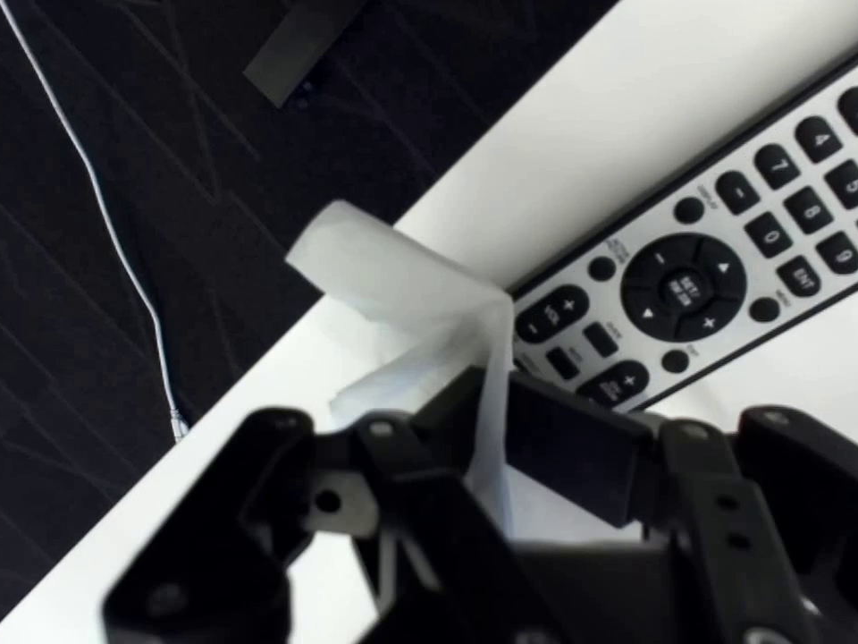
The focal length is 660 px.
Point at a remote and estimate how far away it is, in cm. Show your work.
Location: (736, 228)
Endpoints: (708, 166), (808, 313)
Apparent size = sqrt((808 - 708)^2 + (313 - 166)^2) = 178 px
True size: about 4.7 cm
Depth = focal length * true size / apparent size = 660 * 4.7 / 178 = 17.4 cm
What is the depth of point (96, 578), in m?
0.297
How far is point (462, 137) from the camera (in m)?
0.931
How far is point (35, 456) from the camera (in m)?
1.362
